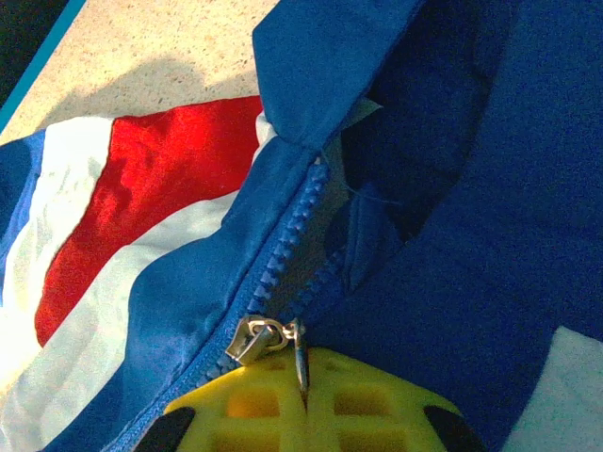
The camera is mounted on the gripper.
**Give me the range from the camera to point (144, 140). In cm, please. Round it.**
23 centimetres.

**depth check: point (399, 411) vs point (289, 43), which is farther**
Point (289, 43).

**Estimate how far from the lens point (160, 140) is. In cm, please. Round it.**
23 centimetres.

**Point (21, 51): how much farther than point (269, 415)? In cm, please. Round it.**
37 centimetres.

